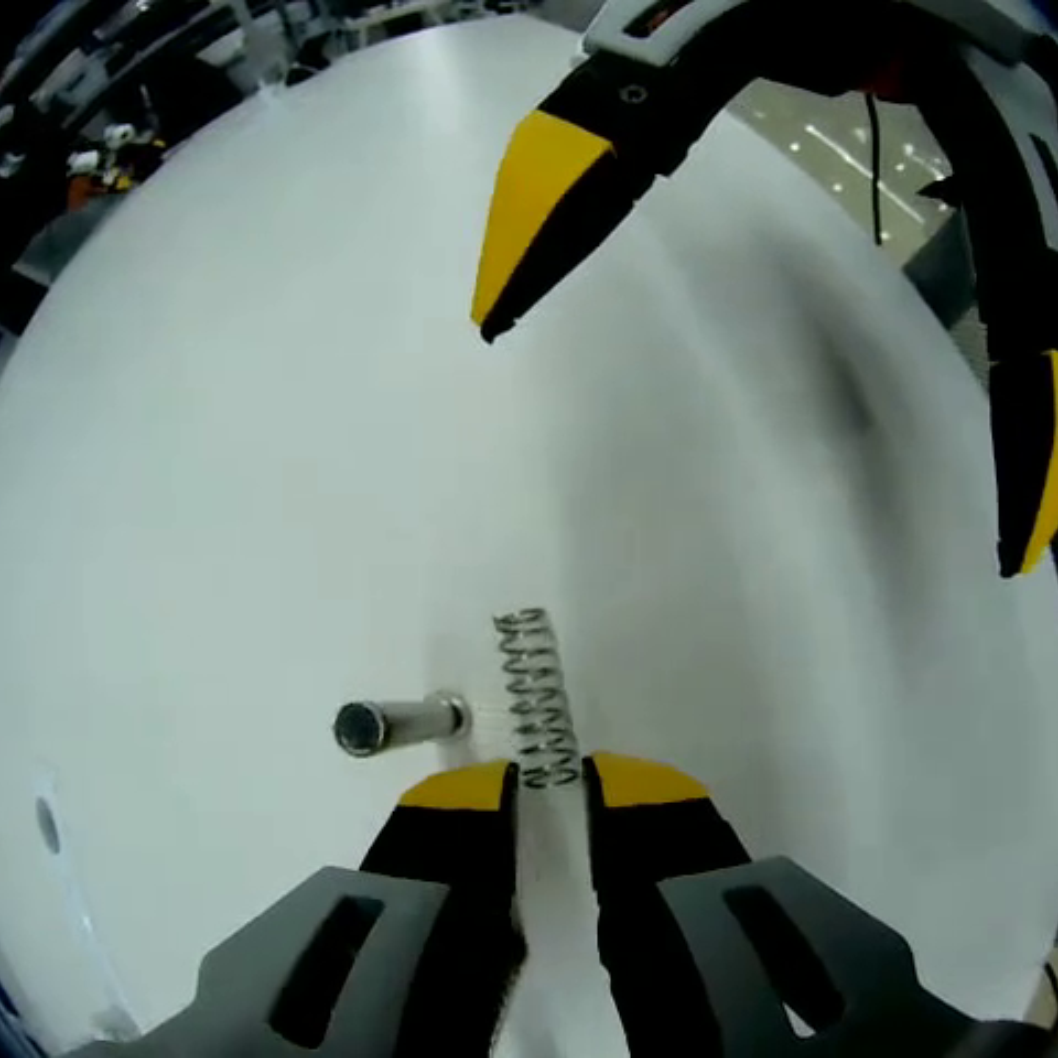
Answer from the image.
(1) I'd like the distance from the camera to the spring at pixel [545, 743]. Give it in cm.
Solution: 12.7 cm
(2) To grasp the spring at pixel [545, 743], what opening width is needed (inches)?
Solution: 0.6 in
